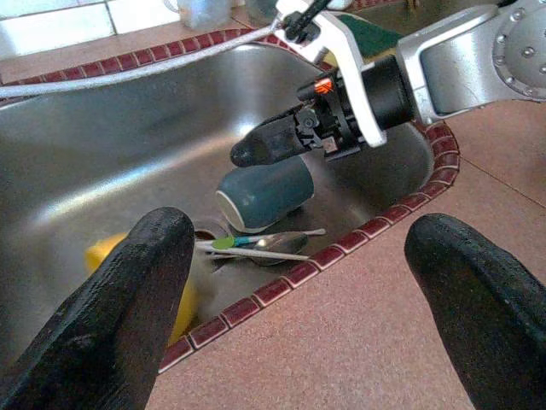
Q: How far back from the lens is the teal cup at pixel (265, 193)?
A: It's 36.9 centimetres away.
Q: Estimate, in the real 3D scene, the distance from the surface at (17, 136) to the teal cup at pixel (265, 193).
A: approx 25.7 centimetres
Q: Determine whether the surface at (486, 206) is positioned farther from the camera than the surface at (170, 289). Answer yes or no.
A: Yes.
Q: camera to the surface at (188, 140) distance pls
A: I'd say 47.3 centimetres.
Q: Please report the distance between the lens and the surface at (63, 187).
A: The surface at (63, 187) sits about 40.2 centimetres away.
Q: Ranking the surface at (17, 136) and the surface at (486, 54) by distance from the camera, which comes out farther?
A: The surface at (17, 136) is more distant.
